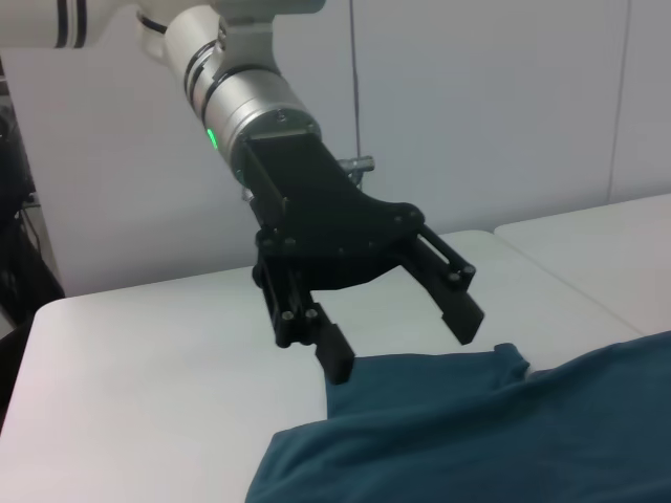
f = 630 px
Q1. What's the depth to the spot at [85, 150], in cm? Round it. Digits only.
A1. 75

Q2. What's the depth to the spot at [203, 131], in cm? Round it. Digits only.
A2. 78

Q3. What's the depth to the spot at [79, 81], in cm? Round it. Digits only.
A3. 72

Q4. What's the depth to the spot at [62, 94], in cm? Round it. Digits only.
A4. 72

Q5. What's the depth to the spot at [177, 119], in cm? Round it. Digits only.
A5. 76

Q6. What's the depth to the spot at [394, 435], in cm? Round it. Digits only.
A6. 50

